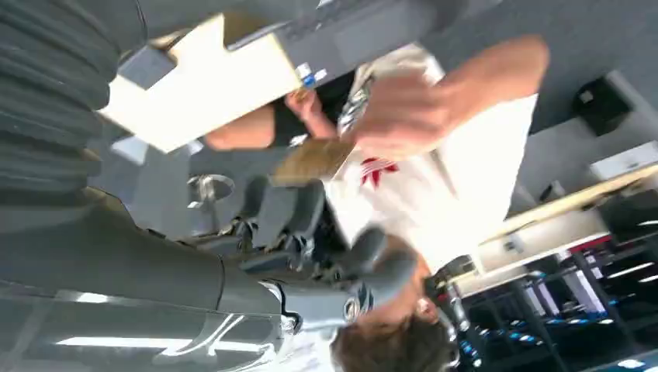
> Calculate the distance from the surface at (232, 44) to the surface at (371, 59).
42.0 cm
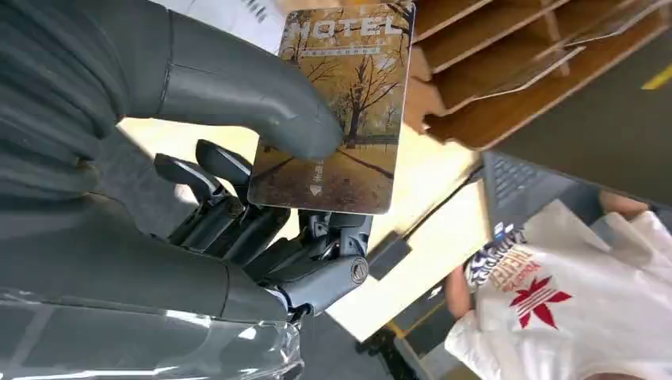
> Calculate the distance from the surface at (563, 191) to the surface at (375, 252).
41.4 cm
